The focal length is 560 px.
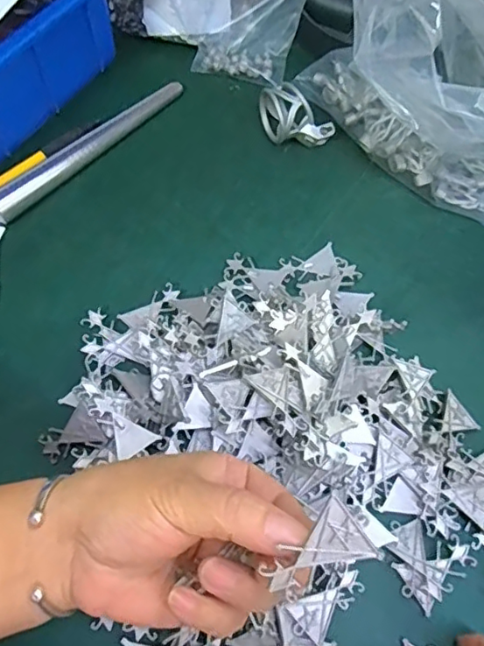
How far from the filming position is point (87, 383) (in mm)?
335

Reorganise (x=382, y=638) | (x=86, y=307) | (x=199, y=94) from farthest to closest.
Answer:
(x=199, y=94) > (x=86, y=307) > (x=382, y=638)

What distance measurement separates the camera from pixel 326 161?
17.31 inches

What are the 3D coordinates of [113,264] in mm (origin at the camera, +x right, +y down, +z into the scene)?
(-92, -42, 396)

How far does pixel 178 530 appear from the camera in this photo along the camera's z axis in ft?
0.739

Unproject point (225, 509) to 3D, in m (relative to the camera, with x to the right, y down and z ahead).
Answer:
(-0.007, 0.073, 0.220)

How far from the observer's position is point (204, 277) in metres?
0.392

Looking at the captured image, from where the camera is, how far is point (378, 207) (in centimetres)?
42.4

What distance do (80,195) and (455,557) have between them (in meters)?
0.347

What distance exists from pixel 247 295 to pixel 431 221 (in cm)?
15.4

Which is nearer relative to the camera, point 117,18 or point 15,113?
point 15,113

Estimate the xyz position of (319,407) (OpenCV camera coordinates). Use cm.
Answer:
(4.4, 4.8, 32.3)

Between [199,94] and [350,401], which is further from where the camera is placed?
[199,94]

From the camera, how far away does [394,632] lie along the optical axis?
312mm

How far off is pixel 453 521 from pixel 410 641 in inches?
2.69

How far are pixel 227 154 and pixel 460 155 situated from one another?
178mm

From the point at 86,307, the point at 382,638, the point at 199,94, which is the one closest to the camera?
the point at 382,638

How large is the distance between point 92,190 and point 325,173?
0.180 meters

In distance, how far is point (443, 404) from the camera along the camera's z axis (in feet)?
1.176

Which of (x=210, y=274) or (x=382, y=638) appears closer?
(x=382, y=638)

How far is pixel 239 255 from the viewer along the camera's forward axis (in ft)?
1.306

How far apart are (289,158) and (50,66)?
0.191 m

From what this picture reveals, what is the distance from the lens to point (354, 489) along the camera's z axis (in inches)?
12.91
